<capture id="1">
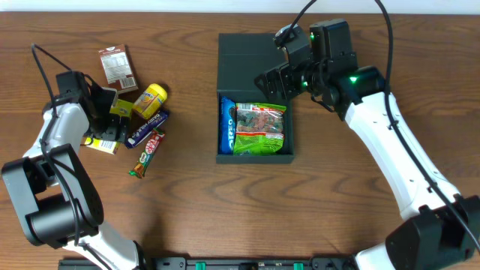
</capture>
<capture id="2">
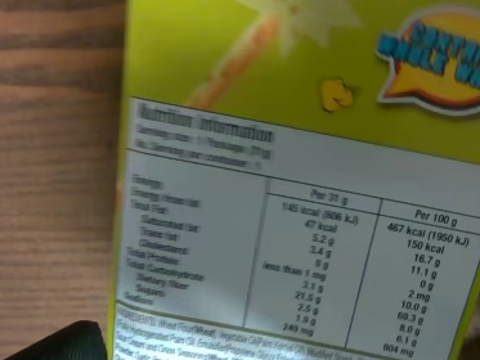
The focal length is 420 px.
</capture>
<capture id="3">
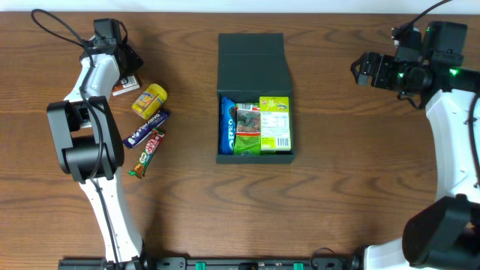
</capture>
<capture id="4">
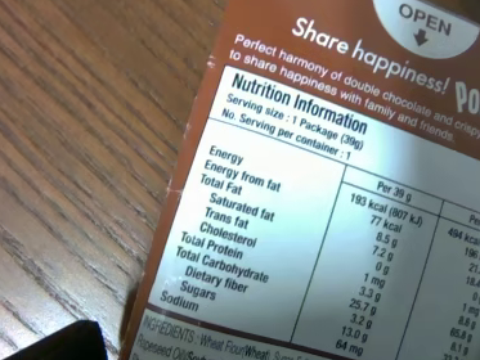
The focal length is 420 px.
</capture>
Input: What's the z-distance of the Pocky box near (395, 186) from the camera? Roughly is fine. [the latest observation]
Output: Estimated at 3 inches.
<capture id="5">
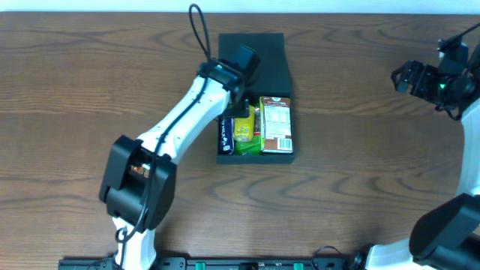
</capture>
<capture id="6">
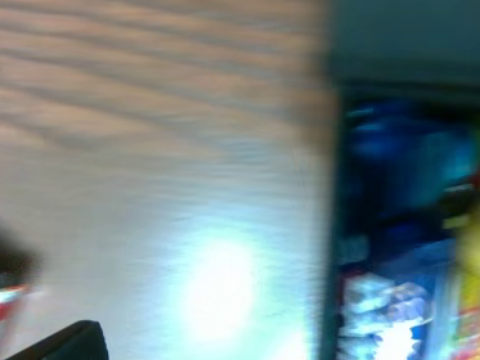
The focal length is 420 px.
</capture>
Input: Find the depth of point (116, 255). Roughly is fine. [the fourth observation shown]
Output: 4 inches.
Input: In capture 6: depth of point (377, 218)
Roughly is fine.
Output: I'd estimate 5 inches.
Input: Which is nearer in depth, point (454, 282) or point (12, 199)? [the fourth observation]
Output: Point (454, 282) is closest.
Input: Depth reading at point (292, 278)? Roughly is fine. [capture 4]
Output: The depth is 3 inches.
